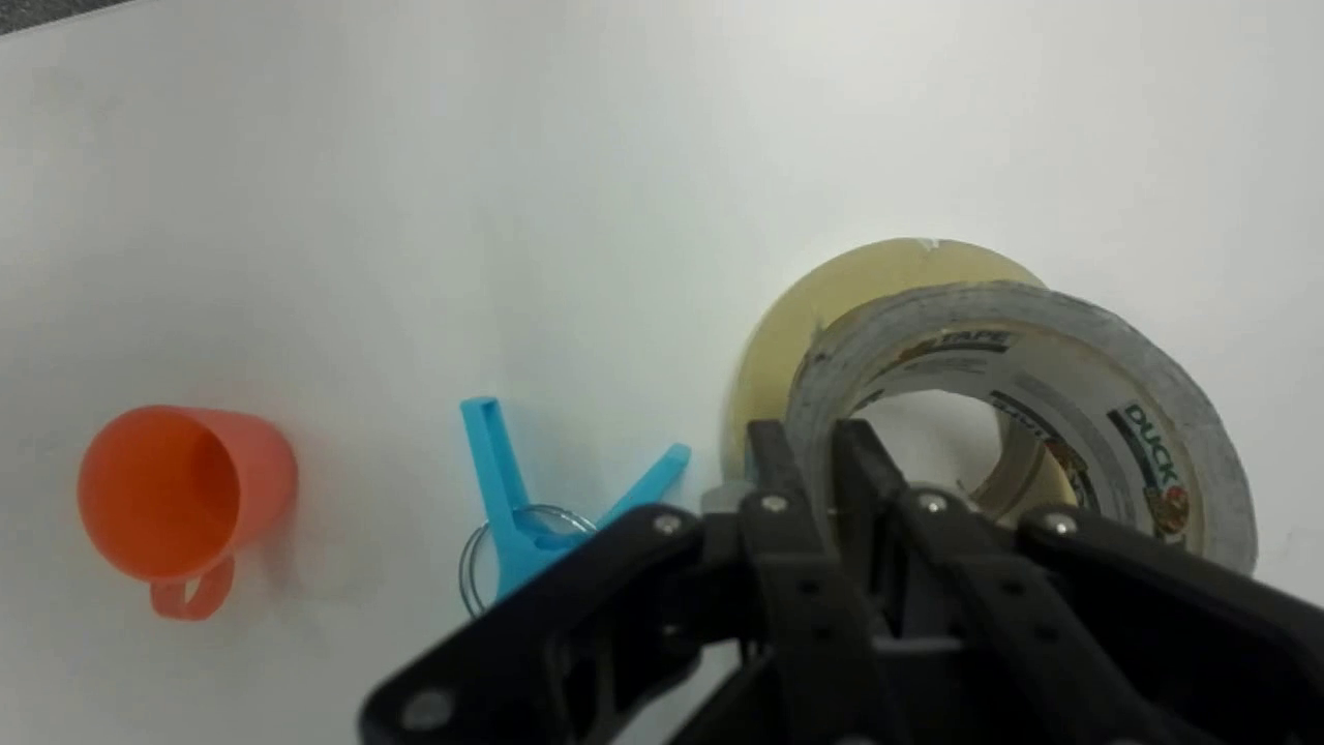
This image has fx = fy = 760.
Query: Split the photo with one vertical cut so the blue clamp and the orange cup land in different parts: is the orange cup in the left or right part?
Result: left
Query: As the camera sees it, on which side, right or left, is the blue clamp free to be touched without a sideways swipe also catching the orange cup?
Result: right
